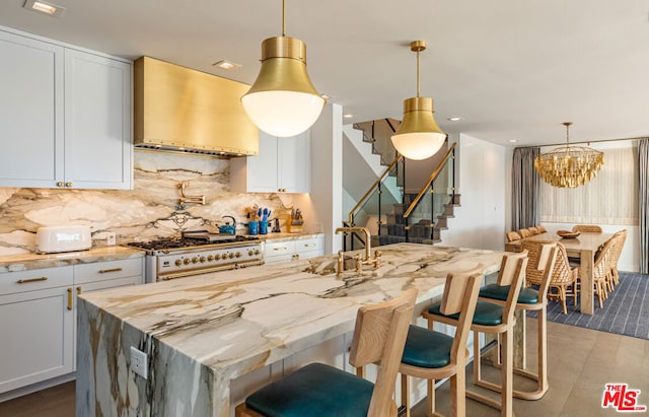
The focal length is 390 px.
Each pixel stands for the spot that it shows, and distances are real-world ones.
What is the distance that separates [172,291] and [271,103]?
997 mm

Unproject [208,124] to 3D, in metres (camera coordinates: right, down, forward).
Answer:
(-1.12, -0.81, 3.82)

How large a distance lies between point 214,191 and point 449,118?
3.56 metres

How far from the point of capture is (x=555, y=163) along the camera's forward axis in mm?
6469

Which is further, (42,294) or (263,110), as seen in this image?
(42,294)

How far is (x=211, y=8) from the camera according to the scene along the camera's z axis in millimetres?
2514

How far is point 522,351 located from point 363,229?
184 cm

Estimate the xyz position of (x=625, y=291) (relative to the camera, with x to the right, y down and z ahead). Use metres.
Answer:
(4.68, 1.29, 6.14)

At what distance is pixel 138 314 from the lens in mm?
1528

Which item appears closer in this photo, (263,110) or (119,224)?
(263,110)

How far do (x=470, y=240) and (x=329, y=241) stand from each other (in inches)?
150

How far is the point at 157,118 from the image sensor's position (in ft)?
11.3

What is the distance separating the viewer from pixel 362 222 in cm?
709

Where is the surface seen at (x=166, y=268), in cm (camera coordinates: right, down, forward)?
(-134, 51, 335)

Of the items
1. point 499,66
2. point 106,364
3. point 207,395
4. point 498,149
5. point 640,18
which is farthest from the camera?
point 498,149

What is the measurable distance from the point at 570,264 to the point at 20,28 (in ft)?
22.2

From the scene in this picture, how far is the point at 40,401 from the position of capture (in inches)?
109

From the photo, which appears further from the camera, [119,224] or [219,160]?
[219,160]

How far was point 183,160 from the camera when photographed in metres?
4.20

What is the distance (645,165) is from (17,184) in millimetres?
9759

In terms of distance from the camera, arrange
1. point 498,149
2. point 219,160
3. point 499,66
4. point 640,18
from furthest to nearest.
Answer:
1. point 498,149
2. point 219,160
3. point 499,66
4. point 640,18

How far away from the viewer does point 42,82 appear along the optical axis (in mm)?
2988

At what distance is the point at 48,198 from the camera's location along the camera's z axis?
3.33 m
